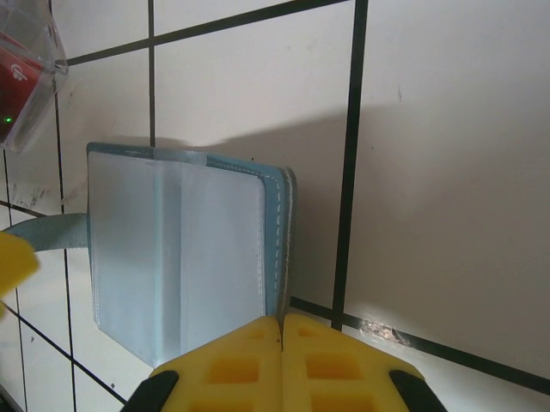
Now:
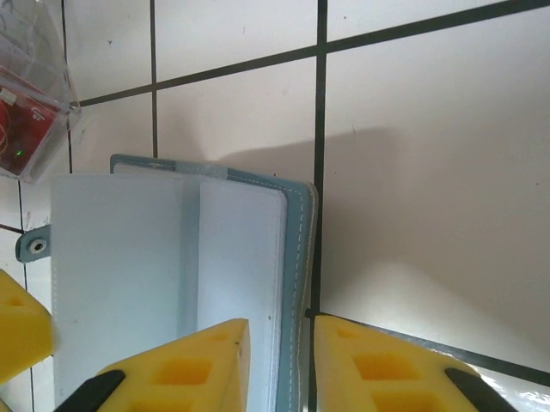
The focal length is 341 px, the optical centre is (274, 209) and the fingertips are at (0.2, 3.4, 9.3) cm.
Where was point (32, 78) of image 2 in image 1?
[11, 30]
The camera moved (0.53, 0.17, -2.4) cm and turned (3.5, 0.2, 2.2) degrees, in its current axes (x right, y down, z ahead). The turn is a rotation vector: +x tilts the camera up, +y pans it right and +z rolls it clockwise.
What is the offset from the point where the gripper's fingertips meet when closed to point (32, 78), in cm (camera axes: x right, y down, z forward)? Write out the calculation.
In image 1: (11, 30)
Lens distortion: small
Without the rotation = (11, 30) rotated by (-3.5, -0.2, -2.2) degrees = (11, 65)
Parallax in x = 11 - 32 = -21 px
Pixels from centre = 11 - 274 = -263 px
Depth = (focal length × move right - pixels from centre × move ahead) / parallax = (341 × 0.53 - (-263) × (-2.4)) / (-21) = (180.73 - 631.2) / (-21) = -450.47 / (-21) = 21.5 cm
Right of the camera ≈ -15.5 cm
Down from the camera ≈ -8.4 cm
Offset = (right, down, depth) - fingertips = (-15.5, -8.4, 21.5) - (0.2, 3.4, 9.3) = (-15.7, -11.8, 12.2) cm
Between the fingers? no
